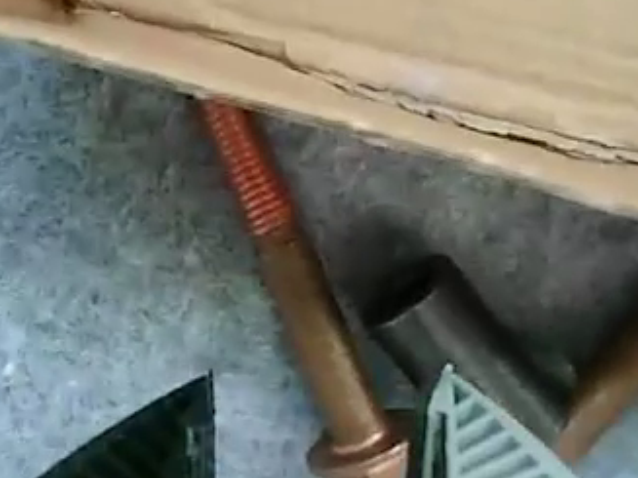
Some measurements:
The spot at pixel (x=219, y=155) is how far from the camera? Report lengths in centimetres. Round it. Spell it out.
Fourteen centimetres.
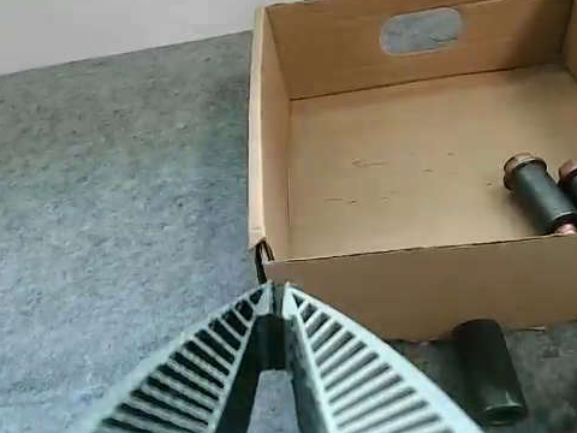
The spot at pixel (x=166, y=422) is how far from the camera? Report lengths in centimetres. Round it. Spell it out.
Nine centimetres.
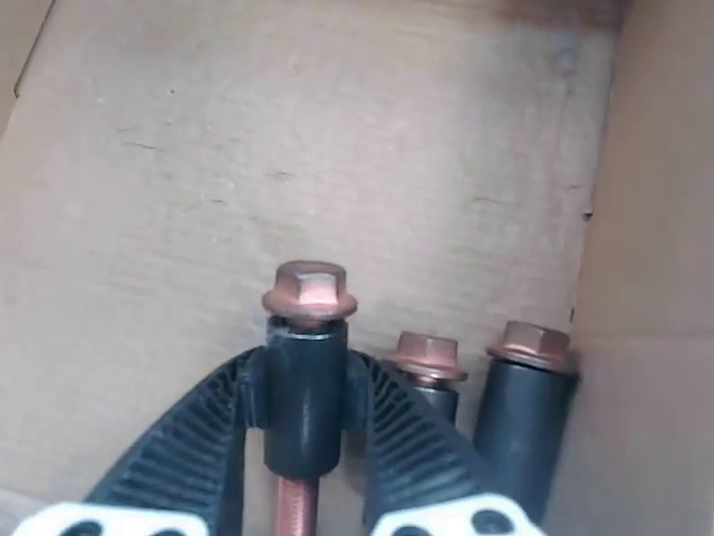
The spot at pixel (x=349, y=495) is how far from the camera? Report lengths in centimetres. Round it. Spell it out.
Fourteen centimetres.
